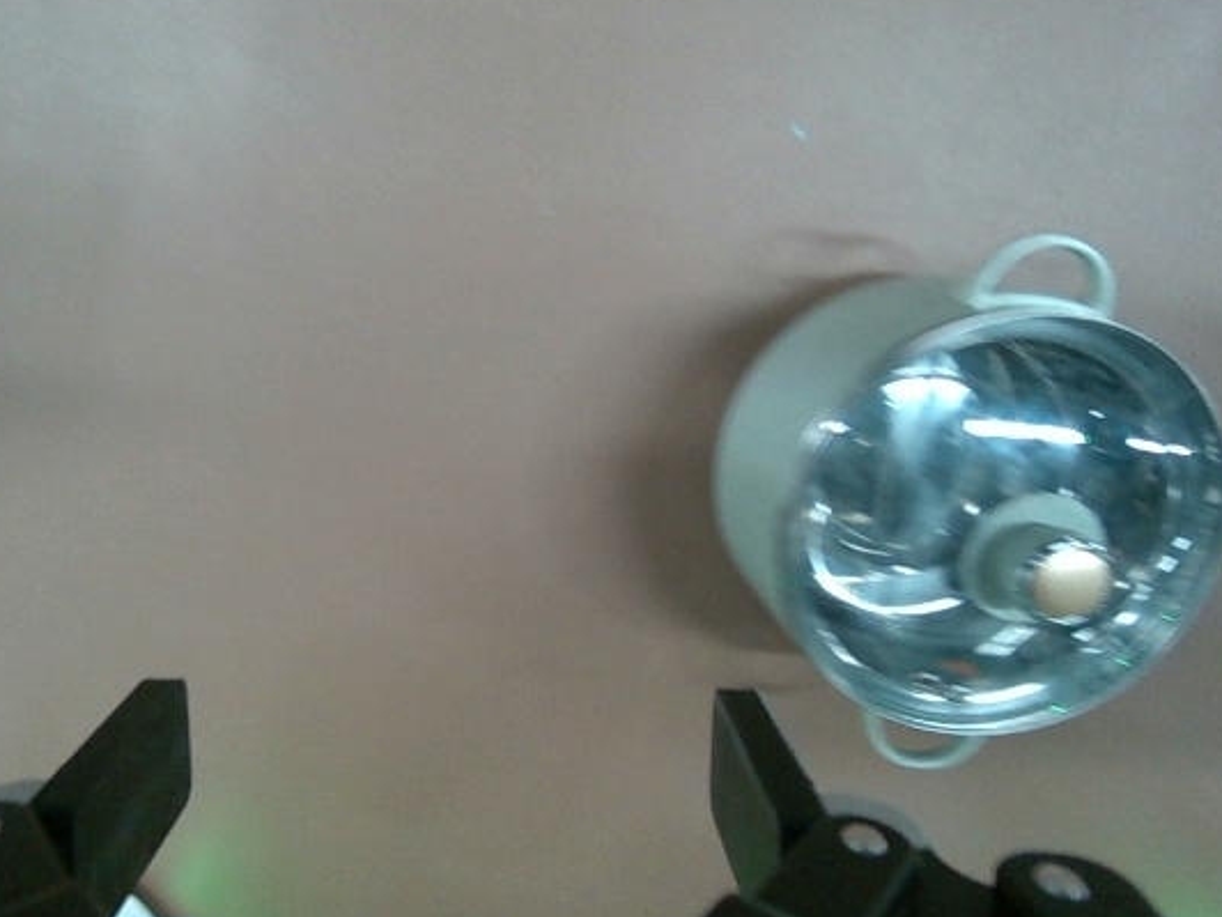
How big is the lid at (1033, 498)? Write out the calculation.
True size ≈ 23.6 cm
Edge pixels: (831, 676), (1182, 369)
Size in the image = √((1182 - 831)² + (676 - 369)²) = 466 px
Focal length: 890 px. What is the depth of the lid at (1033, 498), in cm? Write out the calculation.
Depth = focal length · true size / size in the image = 890 · 23.6 / 466 = 45.1 cm
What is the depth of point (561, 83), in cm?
53.5
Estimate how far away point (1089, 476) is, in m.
0.485
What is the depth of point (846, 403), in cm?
44.7
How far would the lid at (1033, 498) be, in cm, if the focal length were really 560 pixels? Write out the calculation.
Depth = focal length · true size / size in the image = 560 · 23.6 / 466 = 28.4 cm
